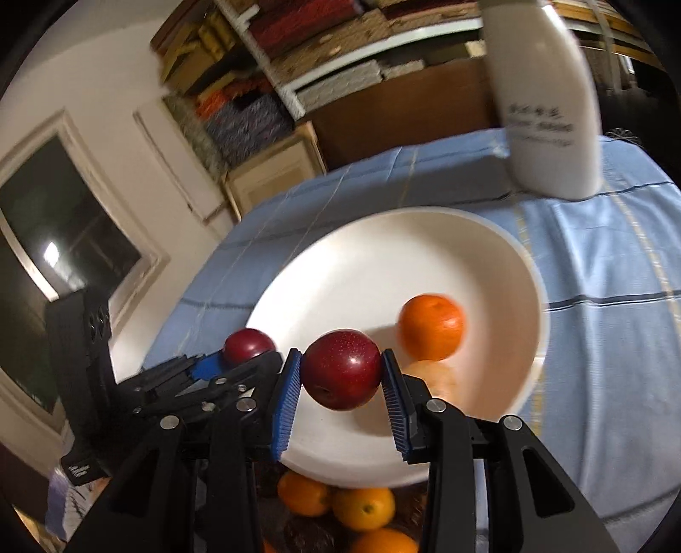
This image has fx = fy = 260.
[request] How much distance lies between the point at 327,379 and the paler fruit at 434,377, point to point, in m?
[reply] 0.064 metres
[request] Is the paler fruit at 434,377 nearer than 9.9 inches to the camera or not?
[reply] yes
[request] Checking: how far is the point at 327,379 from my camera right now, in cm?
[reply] 10.9 centimetres
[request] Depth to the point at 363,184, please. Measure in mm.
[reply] 457 millimetres
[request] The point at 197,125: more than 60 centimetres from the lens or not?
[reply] yes
